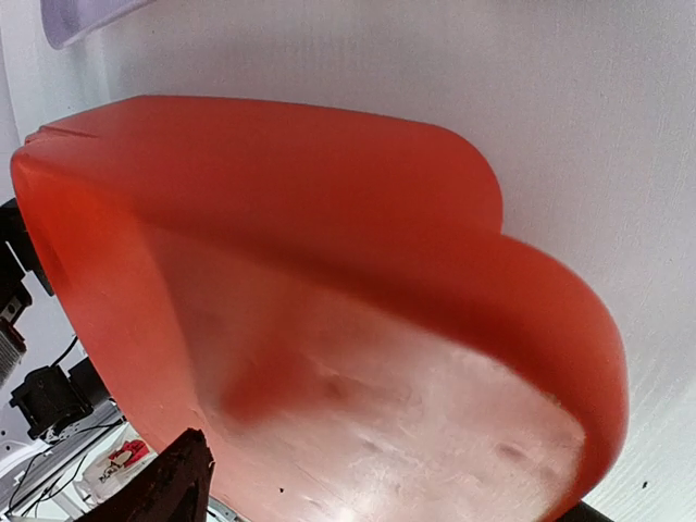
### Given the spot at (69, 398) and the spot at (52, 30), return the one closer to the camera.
the spot at (52, 30)

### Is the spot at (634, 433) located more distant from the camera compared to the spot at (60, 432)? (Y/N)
N

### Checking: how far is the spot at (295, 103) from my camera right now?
107 mm

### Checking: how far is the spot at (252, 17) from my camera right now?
98 mm

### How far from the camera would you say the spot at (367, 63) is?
88 mm

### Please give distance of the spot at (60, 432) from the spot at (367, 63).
490 mm

